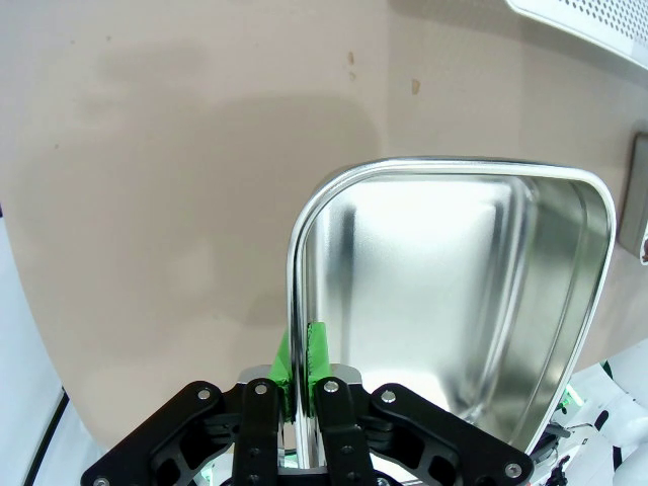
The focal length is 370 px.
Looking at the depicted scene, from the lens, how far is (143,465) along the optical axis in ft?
0.24

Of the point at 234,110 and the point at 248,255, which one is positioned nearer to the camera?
the point at 234,110

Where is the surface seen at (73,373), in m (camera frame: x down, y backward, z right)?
(0.134, -0.325, -0.265)

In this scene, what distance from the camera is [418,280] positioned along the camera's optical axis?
21.4 centimetres

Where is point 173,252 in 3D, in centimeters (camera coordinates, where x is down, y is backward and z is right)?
(0.1, -29.6, -12.1)

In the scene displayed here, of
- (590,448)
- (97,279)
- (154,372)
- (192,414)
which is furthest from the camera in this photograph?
(590,448)

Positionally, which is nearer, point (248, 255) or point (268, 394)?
point (268, 394)

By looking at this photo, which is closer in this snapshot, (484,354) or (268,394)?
(268,394)

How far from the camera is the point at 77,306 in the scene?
0.976ft

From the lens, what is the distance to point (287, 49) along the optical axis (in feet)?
0.82

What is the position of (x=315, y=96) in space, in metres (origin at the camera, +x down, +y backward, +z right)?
(-0.119, -0.268, -0.001)

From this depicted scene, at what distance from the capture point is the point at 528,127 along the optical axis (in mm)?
306

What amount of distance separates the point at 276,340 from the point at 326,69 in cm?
24.8

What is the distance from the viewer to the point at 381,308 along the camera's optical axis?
8.56 inches

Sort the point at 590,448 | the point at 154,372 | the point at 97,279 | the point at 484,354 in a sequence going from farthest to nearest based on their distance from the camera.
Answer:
the point at 590,448 > the point at 154,372 > the point at 97,279 > the point at 484,354

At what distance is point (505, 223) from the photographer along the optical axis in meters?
0.21

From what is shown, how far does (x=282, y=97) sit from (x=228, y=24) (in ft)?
0.24

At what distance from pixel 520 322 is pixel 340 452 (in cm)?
18.8

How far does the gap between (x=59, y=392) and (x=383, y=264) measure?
1.65 m

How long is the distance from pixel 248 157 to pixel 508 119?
242 millimetres

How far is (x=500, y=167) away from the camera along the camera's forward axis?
0.13 m

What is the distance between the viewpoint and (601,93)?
0.30 meters

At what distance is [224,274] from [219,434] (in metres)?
0.22
